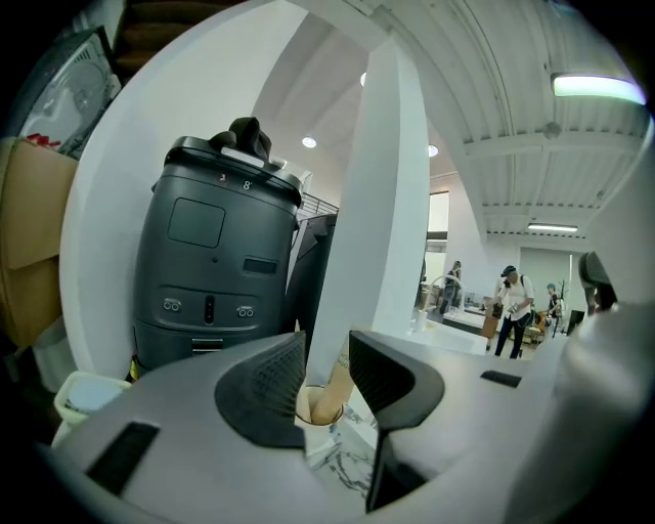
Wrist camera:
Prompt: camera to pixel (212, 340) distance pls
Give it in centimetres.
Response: 39.3 centimetres.

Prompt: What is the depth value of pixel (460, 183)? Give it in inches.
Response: 165.4 inches.

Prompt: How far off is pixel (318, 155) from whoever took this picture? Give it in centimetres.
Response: 533.0 centimetres.

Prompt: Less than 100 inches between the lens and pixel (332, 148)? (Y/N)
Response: N.

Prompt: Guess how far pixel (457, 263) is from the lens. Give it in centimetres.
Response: 371.1 centimetres.

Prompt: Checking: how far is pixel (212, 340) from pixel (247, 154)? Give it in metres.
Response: 0.585 metres.

